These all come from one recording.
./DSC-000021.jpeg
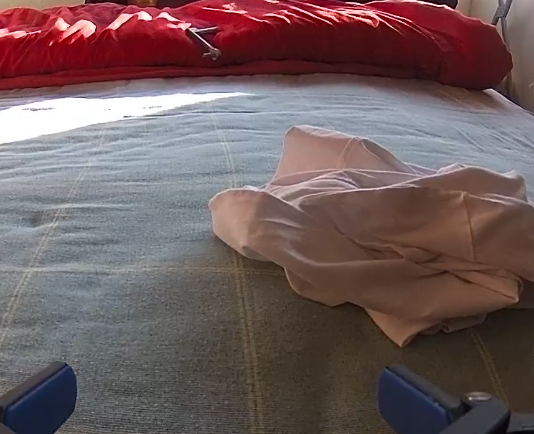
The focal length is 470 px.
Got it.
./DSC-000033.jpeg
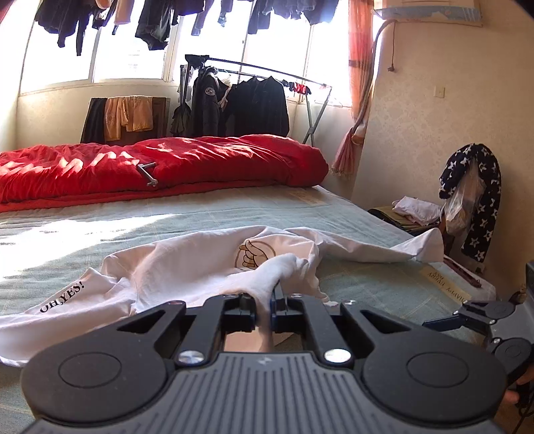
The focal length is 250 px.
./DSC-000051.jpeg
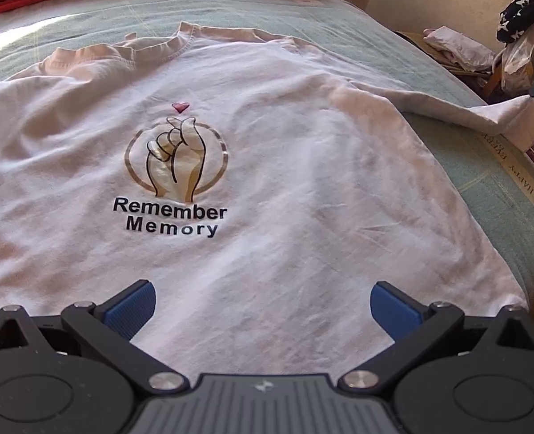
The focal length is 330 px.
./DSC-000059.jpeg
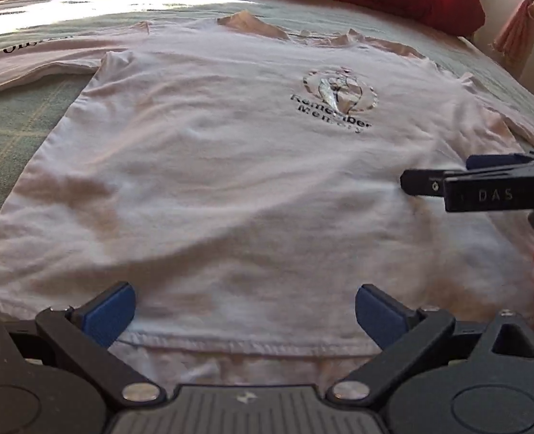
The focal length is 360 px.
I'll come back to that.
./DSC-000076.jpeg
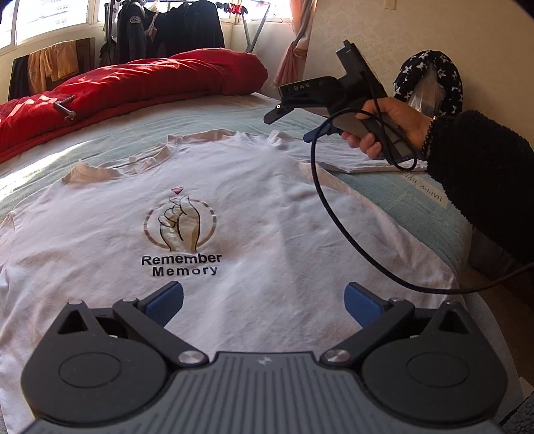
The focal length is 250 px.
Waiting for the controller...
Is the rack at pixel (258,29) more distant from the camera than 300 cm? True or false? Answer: False
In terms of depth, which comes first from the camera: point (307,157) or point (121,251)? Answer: Point (121,251)
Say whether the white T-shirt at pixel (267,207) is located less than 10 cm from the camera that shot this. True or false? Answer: False
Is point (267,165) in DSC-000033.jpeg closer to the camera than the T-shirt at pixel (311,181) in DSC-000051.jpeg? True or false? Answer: False
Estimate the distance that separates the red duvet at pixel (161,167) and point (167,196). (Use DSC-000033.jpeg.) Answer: 11.0 cm
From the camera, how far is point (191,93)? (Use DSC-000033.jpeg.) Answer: 180.5 cm
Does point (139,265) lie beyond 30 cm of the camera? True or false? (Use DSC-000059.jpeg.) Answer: False
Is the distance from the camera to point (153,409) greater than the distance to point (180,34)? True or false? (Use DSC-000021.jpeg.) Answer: False
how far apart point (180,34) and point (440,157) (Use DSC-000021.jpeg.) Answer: 61.2 cm
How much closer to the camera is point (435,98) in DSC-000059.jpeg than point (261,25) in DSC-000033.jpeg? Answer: 138.4 cm
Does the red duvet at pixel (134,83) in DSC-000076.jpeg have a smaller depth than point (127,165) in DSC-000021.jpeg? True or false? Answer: False
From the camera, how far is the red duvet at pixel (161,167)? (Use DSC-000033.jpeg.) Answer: 76.8 cm
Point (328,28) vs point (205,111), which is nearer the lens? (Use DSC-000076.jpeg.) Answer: Point (205,111)
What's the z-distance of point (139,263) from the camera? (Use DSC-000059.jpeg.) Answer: 15.8 cm
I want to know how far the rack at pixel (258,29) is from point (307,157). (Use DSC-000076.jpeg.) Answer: 226.0 cm
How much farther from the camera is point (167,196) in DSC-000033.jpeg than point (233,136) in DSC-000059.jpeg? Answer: 50.4 cm
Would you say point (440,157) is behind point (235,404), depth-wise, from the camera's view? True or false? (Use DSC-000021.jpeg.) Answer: True
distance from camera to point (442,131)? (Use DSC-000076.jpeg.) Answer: 22.7 cm
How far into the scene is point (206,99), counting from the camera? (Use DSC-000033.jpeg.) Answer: 143.7 cm
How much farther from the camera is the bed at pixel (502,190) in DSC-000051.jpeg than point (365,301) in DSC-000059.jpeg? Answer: 21.9 cm
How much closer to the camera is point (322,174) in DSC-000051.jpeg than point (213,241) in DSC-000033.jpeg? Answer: 18.8 cm
